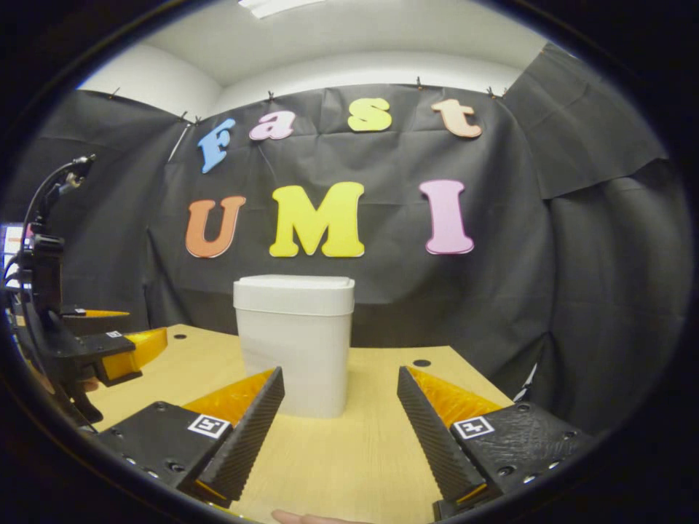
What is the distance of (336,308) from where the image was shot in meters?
0.338

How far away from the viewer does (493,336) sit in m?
0.691

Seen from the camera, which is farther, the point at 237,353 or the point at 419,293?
the point at 419,293

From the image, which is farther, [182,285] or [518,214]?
[182,285]

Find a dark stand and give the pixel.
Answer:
[46,262]

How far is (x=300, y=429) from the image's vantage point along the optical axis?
31.4cm

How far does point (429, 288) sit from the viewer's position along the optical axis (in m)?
0.747

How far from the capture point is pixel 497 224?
69.9cm

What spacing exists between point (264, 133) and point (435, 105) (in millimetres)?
810

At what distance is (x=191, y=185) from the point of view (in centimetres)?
91.8

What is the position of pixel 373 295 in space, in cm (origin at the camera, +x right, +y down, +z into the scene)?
(8.3, 12.7, 77.6)

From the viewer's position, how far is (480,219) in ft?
2.345

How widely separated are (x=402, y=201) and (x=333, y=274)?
37.9 cm

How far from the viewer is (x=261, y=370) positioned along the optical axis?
0.346 meters

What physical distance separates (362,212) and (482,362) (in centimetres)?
77.7

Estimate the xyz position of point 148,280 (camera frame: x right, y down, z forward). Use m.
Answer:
(-1.030, 0.098, 0.863)

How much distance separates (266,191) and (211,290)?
1.713ft

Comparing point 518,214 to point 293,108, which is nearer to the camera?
point 518,214
